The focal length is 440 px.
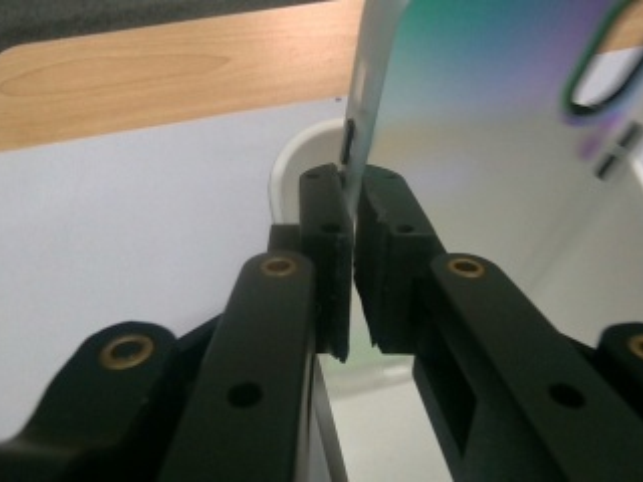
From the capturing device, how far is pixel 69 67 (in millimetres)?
265

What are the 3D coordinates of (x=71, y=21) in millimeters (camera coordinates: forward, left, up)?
(1133, 659, 579)

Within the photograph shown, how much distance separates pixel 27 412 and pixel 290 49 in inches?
9.43

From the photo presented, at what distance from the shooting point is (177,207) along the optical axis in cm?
20.6

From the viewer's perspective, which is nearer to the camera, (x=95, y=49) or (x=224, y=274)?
(x=224, y=274)

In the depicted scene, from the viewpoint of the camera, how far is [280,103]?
262mm

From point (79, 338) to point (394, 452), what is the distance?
136mm

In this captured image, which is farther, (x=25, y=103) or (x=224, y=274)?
(x=25, y=103)

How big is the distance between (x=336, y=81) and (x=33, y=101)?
7.11 inches

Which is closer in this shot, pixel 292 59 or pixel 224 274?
pixel 224 274

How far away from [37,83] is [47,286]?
145 millimetres

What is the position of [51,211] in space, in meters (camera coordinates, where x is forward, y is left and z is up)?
(0.201, 0.126, 0.014)

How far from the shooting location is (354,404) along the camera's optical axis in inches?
6.85

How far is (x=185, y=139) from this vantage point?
0.730ft

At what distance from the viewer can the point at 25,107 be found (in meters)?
0.25

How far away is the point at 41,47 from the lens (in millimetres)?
271

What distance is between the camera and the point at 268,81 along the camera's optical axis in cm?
26.7
